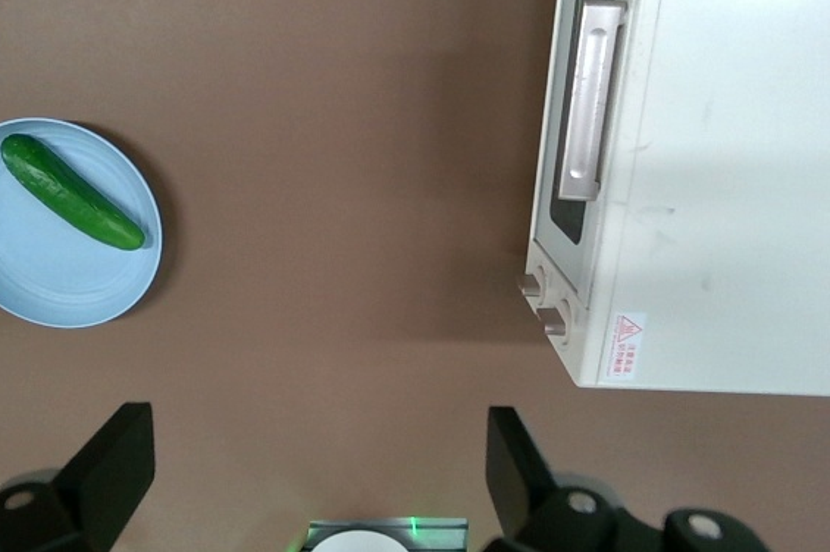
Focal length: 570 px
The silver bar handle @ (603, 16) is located thirty-two centimetres from the end effector's fingertips.
